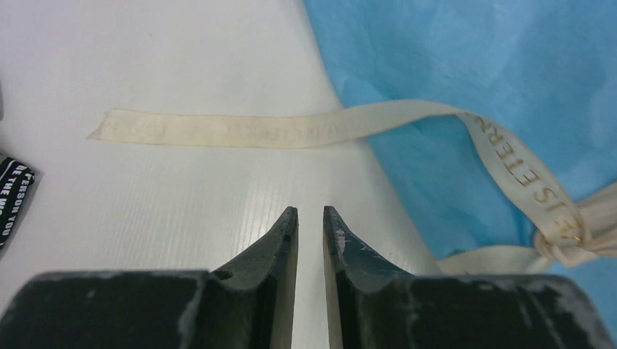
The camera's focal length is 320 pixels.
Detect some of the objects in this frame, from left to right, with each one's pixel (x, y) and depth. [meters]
- black and white object: [16, 177], 0.233 m
- blue cloth: [545, 70], 0.226 m
- beige fabric strap: [569, 235], 0.185 m

